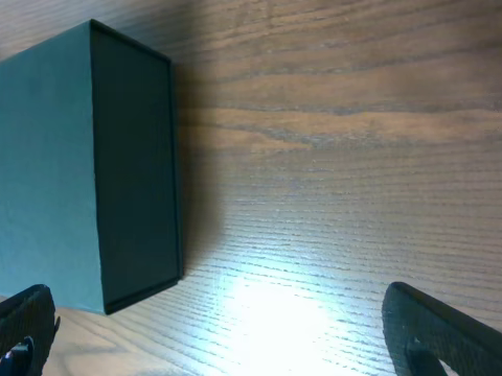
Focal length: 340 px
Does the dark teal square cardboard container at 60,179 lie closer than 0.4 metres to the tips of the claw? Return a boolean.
true
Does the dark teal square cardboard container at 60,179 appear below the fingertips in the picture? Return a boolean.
false
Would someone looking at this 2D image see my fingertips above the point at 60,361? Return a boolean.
true
